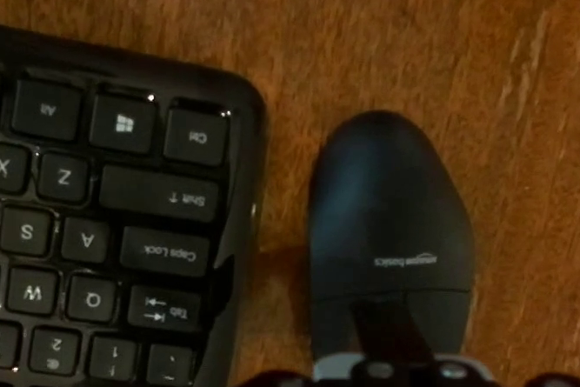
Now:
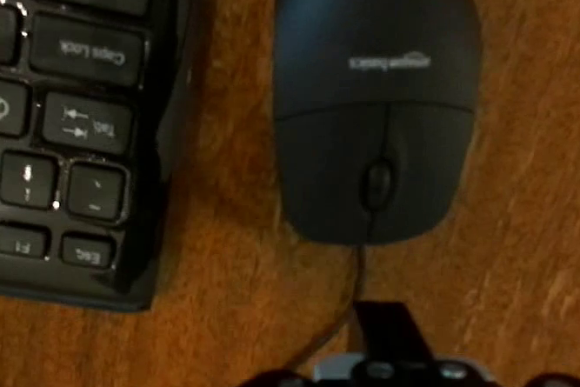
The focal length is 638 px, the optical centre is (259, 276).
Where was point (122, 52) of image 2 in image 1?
[194, 251]
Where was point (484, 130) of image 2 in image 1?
[482, 291]
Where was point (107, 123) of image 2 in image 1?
[181, 308]
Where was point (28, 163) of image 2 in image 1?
[114, 344]
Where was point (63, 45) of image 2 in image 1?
[146, 248]
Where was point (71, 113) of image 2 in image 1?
[152, 301]
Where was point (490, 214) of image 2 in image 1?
[492, 360]
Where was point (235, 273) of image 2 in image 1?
out of view
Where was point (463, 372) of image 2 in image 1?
on the gripper
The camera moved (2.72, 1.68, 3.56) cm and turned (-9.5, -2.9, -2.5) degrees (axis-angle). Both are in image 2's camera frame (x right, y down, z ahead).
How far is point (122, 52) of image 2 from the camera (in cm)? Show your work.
Same point in image 1: (194, 251)
Lens distortion: small
Corrected for the turn = (194, 251) rotated by (9.5, 2.9, 2.5) degrees = (229, 142)
Disparity in x = 229 - 122 = 107 px
Pixels from centre = 229 - 259 = -30 px
Depth = (focal length * move right - pixels from centre * move ahead) / disparity = (638 * 2.72 - (-30) * 3.56) / 107 = (1735.36 - (-106.8)) / 107 = 1842.16 / 107 = 17.2 cm
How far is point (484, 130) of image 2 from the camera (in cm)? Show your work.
Same point in image 1: (482, 291)
Lens distortion: small
Corrected for the turn = (482, 291) rotated by (9.5, 2.9, 2.5) degrees = (523, 195)
Disparity in y = 195 - 130 = 65 px
Pixels from centre = 195 - 276 = -81 px
Depth = (focal length * move down - pixels from centre * move ahead) / disparity = (638 * 1.68 - (-81) * 3.56) / 65 = (1071.84 - (-288.36)) / 65 = 1360.2 / 65 = 20.9 cm
